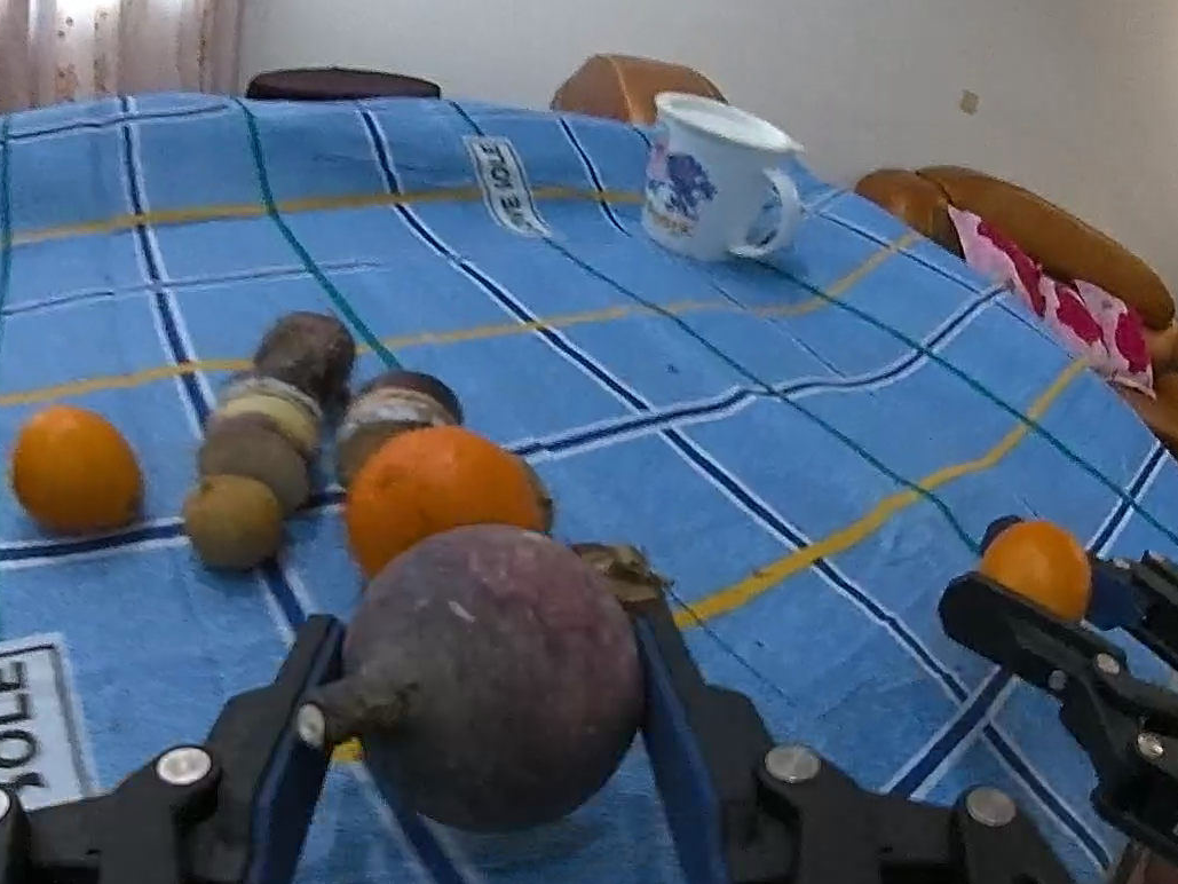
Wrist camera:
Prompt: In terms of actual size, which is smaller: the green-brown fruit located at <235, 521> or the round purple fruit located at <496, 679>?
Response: the green-brown fruit

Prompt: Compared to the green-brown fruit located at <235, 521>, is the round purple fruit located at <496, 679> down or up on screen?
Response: down

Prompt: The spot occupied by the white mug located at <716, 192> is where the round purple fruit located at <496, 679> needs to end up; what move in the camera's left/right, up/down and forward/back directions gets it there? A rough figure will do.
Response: right by 146 mm / up by 199 mm / forward by 322 mm

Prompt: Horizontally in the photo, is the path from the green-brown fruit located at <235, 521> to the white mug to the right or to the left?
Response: right

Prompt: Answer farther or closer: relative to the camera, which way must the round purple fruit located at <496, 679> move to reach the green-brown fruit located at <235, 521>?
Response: farther

